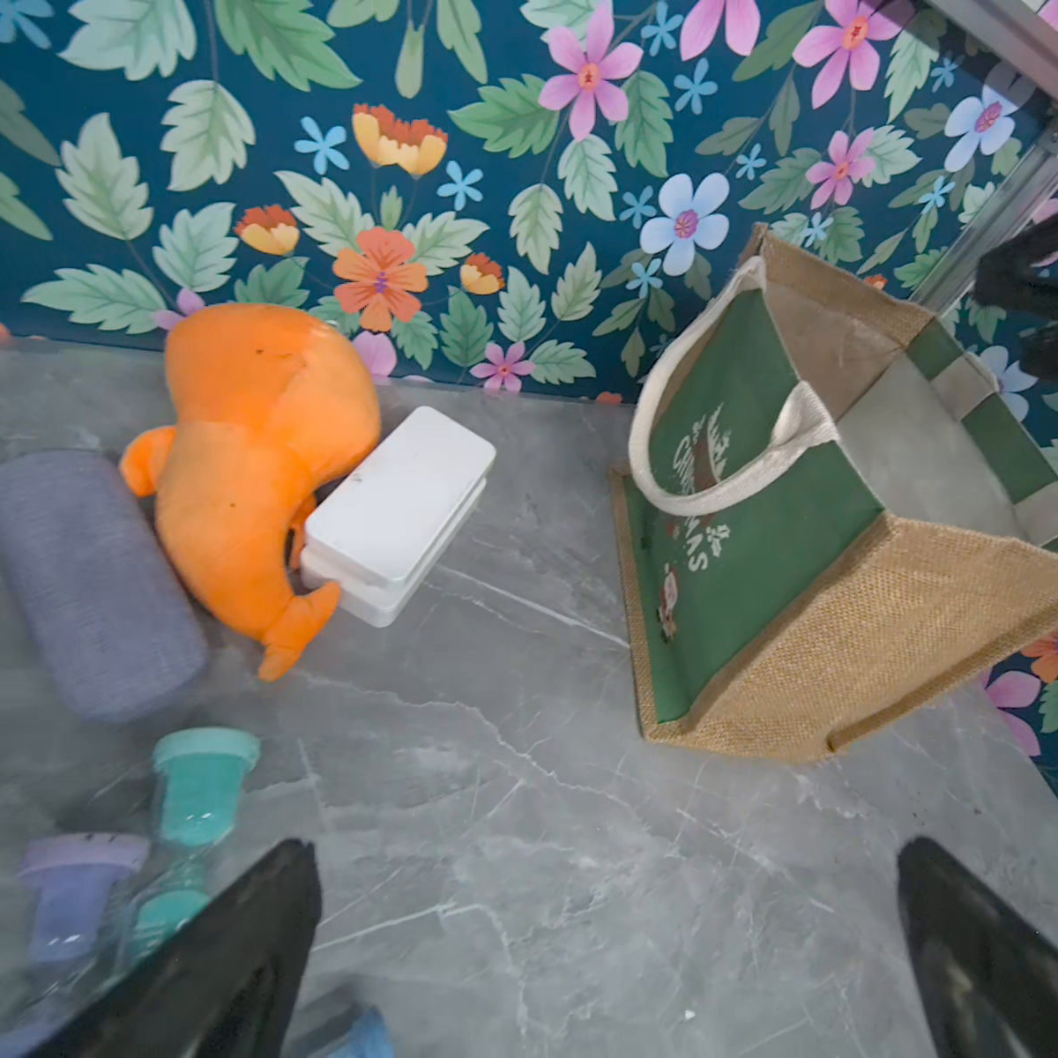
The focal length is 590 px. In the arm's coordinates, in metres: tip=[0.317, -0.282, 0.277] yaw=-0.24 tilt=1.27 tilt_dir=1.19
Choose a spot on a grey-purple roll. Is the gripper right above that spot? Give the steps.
Grey-purple roll: at (92, 586)
Spot straight below the gripper: (374, 1047)
Gap right in the image ≈ -0.184 m
Gap up in the image ≈ 0.156 m
Image right, in the arm's axes = (cos(yaw), sin(yaw)) = (cos(-0.24), sin(-0.24)) = (0.971, -0.238)
Image up, in the arm's axes = (-sin(yaw), cos(yaw)) = (0.238, 0.971)
Move = gap right × image right + gap up × image up = -0.184 × (0.971, -0.238) + 0.156 × (0.238, 0.971) = (-0.142, 0.195) m
Target = tip + move = (0.317, -0.282) + (-0.142, 0.195) = (0.175, -0.087) m
Length of the move = √((-0.142)² + 0.195²) = 0.241 m
Lined up (within 0.02 m)? 0.241 ≥ 0.02, so no
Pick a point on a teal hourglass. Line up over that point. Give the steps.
Teal hourglass: at (199, 798)
Spot straight below the gripper: (374, 1047)
Gap right in the image ≈ -0.104 m
Gap up in the image ≈ 0.079 m
Image right, in the arm's axes = (cos(yaw), sin(yaw)) = (cos(-0.24), sin(-0.24)) = (0.971, -0.238)
Image up, in the arm's axes = (-sin(yaw), cos(yaw)) = (0.238, 0.971)
Move = gap right × image right + gap up × image up = -0.104 × (0.971, -0.238) + 0.079 × (0.238, 0.971) = (-0.082, 0.101) m
Target = tip + move = (0.317, -0.282) + (-0.082, 0.101) = (0.235, -0.181) m
Length of the move = √((-0.082)² + 0.101²) = 0.130 m
Lined up before the move (within 0.02 m)? 0.130 ≥ 0.02, so no
